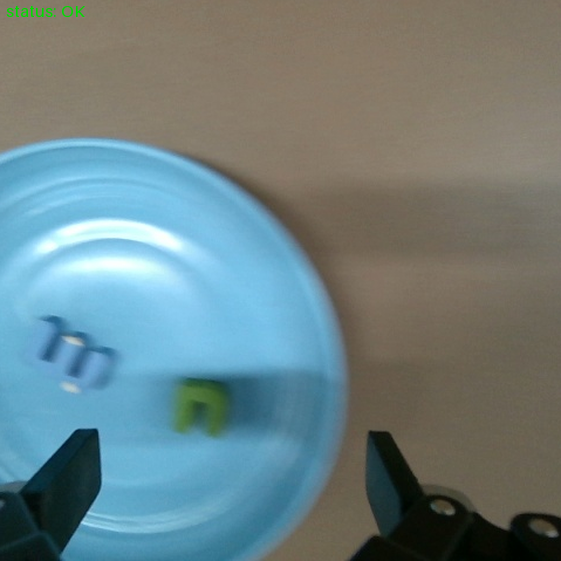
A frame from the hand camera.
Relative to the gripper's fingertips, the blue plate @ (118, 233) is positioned 5.2 centimetres to the left, 8.1 centimetres up and 4.1 centimetres forward.
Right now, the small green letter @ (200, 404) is 4.5 centimetres from the gripper tips.
